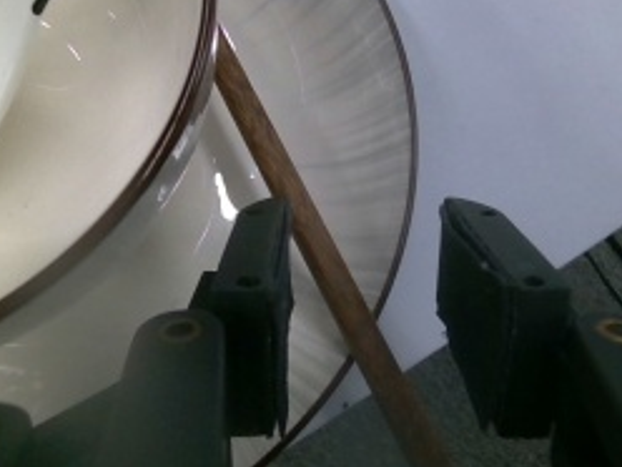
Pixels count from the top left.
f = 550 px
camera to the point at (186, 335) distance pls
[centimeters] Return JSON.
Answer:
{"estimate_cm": 7.0}
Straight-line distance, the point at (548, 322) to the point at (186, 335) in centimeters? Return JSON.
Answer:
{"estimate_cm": 4.7}
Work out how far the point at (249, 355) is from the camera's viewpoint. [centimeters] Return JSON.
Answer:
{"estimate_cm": 7.5}
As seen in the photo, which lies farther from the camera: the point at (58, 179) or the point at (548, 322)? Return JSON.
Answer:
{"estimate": "point at (58, 179)"}
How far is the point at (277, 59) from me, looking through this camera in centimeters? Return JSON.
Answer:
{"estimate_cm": 14.9}
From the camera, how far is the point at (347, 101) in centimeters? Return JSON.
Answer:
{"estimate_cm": 14.6}
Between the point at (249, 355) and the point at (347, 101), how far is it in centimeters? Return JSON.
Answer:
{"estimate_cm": 9.0}
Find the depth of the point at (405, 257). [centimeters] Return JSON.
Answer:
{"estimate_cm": 15.2}
